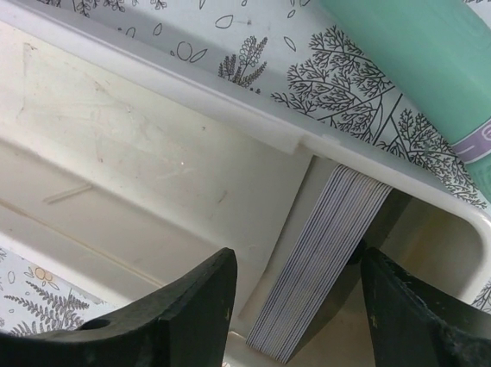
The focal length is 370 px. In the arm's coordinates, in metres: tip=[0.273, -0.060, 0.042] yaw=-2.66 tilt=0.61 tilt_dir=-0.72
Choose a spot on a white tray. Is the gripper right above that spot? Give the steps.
White tray: pixel (115, 177)
Going straight down, the gripper lands at: (298, 256)
Error right in the image ≈ -0.110 m
Error up in the image ≈ 0.020 m
Image right, in the arm's axes = (cos(yaw), sin(yaw)) = (cos(-2.66), sin(-2.66)) = (-0.886, -0.463)
Image up, in the arm's axes = (-sin(yaw), cos(yaw)) = (0.463, -0.886)
Move = error right × image right + error up × image up = -0.110 × (-0.886, -0.463) + 0.020 × (0.463, -0.886) = (0.107, 0.033) m
New position = tip + move = (0.273, -0.060) + (0.107, 0.033) = (0.380, -0.027) m
Length of the move = √(0.107² + 0.033²) = 0.112 m
Lined up (within 0.02 m)? 0.112 ≥ 0.02, so no
